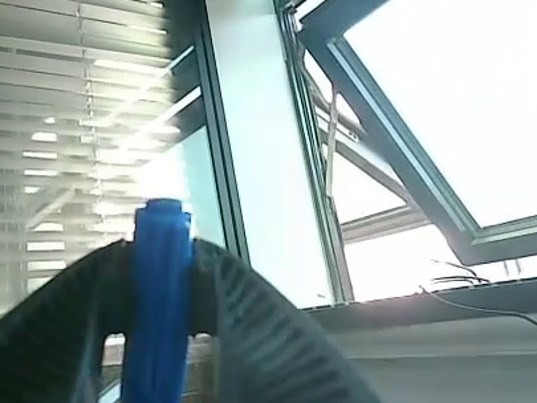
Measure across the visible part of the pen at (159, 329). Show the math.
Real size ≈ 1.2 cm
Endpoints: (132, 327), (190, 332)
Size in the image = sqrt((190 - 132)^2 + (332 - 327)^2) = 58 px
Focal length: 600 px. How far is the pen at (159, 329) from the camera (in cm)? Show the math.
Distance from the camera = focal length * real size / size in the image = 600 * 1.2 / 58 = 12.4 cm
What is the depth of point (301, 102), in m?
1.007
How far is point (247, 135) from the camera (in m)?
0.930
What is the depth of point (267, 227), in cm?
89.8
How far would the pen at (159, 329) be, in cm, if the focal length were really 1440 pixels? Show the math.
Distance from the camera = focal length * real size / size in the image = 1440 * 1.2 / 58 = 29.8 cm
